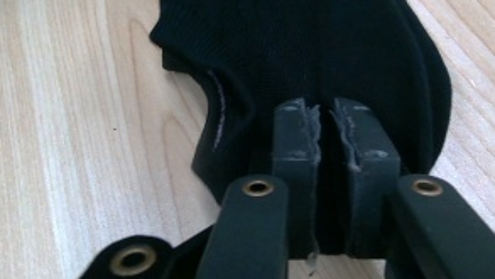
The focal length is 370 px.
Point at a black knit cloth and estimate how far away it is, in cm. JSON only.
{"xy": [289, 22], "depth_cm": 12.1}
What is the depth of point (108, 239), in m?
0.11
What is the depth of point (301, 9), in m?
0.12
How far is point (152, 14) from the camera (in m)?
0.15
